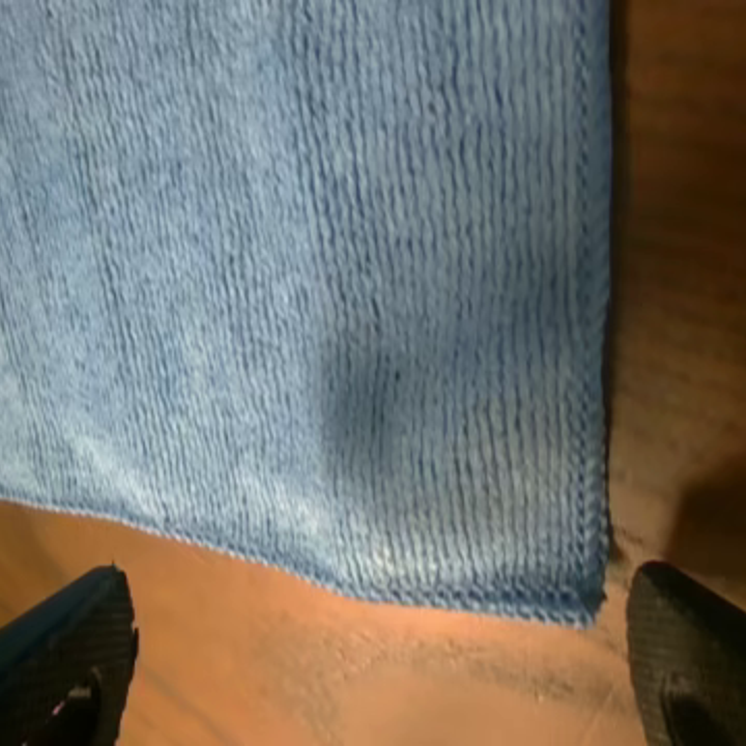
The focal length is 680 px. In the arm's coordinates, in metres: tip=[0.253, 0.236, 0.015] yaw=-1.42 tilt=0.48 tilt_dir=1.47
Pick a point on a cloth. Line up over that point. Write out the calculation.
Cloth: pixel (162, 249)
Going straight down, the gripper lands at: (438, 530)
Offset right in the picture: about -0.059 m
Offset up in the picture: about 0.044 m
Picture right, in the arm's axes = (cos(yaw), sin(yaw)) = (cos(-1.42), sin(-1.42)) = (0.150, -0.989)
Picture up, in the arm's axes = (-sin(yaw), cos(yaw)) = (0.989, 0.150)
Move = offset right * picture right + offset up * picture up = -0.059 * (0.150, -0.989) + 0.044 * (0.989, 0.150) = (0.035, 0.065) m
Goal = tip + move = (0.253, 0.236) + (0.035, 0.065) = (0.288, 0.301) m
Length of the move = sqrt(0.035^2 + 0.065^2) = 0.074 m
Lined up before the move (within 0.02 m)? 0.074 >= 0.02, so no
